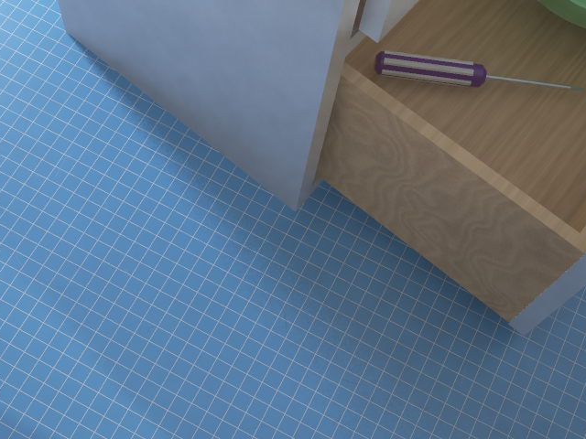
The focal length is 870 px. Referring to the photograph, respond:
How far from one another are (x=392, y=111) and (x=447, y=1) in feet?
0.71

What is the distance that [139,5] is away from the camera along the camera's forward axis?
0.52 metres

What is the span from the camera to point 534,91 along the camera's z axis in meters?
0.62

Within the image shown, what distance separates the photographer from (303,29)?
1.376 ft

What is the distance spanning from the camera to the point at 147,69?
581 millimetres

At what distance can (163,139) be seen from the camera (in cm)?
60.3

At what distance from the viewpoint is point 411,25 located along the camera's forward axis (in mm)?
638

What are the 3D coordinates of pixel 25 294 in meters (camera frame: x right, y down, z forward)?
(-0.171, 0.048, 0.551)

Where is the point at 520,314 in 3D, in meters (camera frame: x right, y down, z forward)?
(0.138, 0.057, 0.534)

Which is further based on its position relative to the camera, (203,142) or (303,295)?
(203,142)

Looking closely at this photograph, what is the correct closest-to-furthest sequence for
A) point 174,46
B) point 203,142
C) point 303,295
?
point 174,46, point 303,295, point 203,142

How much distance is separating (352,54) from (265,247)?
0.16m

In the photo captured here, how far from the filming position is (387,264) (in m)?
0.58

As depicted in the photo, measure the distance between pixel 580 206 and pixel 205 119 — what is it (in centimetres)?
25.8

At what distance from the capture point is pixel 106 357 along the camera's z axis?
0.54 m

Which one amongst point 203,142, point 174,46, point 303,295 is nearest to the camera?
point 174,46

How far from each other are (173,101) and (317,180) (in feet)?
0.37

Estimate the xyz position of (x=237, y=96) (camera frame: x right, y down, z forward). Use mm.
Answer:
(-33, -74, 520)

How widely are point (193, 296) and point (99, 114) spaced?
15.0 cm

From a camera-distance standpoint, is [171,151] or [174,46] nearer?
[174,46]

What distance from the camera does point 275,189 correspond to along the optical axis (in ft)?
1.92

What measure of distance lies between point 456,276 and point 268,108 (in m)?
0.16

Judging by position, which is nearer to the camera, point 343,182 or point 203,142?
point 343,182
